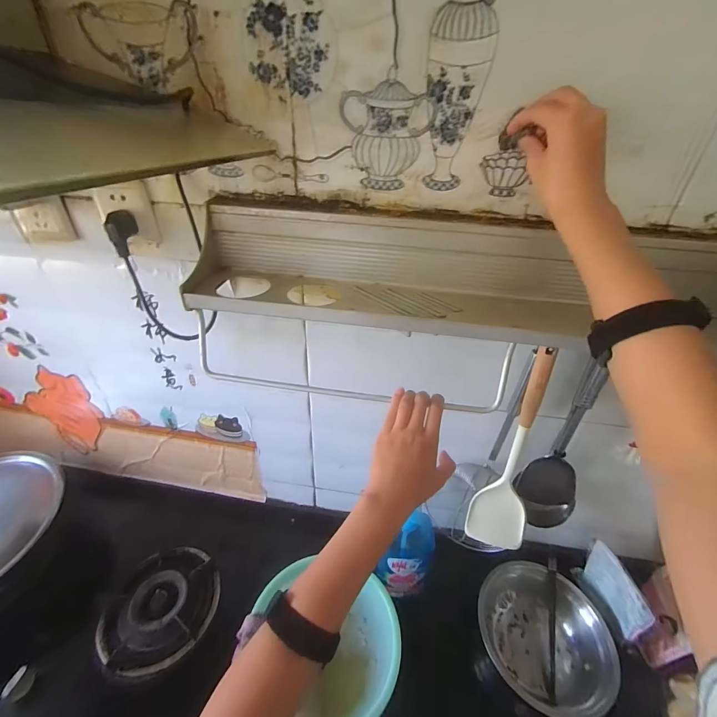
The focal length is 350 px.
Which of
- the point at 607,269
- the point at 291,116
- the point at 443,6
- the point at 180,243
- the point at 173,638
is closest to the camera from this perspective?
the point at 607,269

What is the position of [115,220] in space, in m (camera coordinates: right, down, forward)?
(-0.344, -0.196, 0.495)

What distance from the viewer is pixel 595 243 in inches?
11.85

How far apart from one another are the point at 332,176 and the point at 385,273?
13.9 centimetres

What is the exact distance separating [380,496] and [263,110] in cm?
46.2

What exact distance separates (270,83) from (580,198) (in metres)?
0.352

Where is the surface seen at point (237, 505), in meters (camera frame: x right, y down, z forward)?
(-0.308, 0.376, 0.892)

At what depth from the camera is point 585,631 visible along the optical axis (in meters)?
0.679

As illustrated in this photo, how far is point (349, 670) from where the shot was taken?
0.662 meters

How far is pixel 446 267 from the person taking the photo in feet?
1.556

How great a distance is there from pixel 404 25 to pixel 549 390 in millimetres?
548

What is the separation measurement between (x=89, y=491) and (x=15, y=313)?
2.078 ft

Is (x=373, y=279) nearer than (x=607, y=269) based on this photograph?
No

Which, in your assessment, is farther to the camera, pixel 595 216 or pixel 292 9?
pixel 292 9

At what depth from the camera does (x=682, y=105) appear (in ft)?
1.201

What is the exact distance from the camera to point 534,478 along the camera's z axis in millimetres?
621

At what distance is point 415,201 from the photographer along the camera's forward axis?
1.455 ft

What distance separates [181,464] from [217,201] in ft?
2.198

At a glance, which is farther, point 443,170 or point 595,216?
point 443,170

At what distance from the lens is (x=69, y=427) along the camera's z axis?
83.7cm

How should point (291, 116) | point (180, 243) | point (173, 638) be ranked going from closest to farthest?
point (291, 116), point (180, 243), point (173, 638)

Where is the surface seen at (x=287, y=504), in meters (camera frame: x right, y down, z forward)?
(-0.180, 0.368, 0.883)

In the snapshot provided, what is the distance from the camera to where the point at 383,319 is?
1.340 feet
